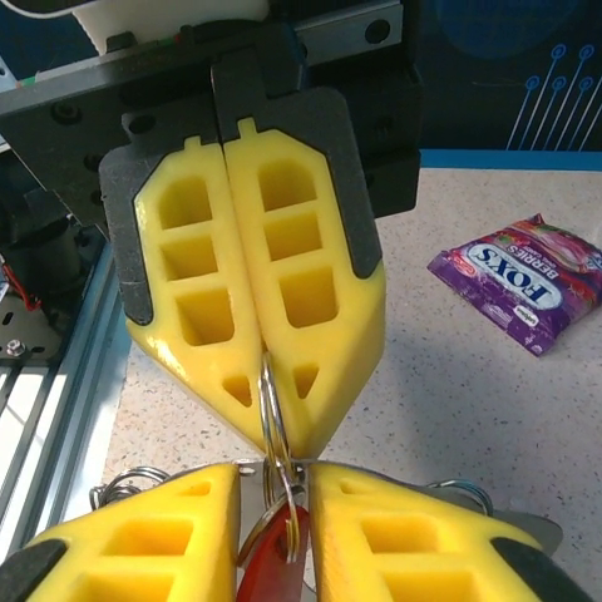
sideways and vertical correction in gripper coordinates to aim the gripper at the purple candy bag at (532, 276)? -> To center the purple candy bag at (532, 276) on the tool axis, the gripper moves 244 millimetres to the right and 104 millimetres down.
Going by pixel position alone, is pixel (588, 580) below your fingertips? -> Yes.
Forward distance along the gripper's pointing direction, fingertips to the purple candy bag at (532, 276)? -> It's 353 millimetres.
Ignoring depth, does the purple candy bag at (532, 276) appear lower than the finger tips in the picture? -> No.
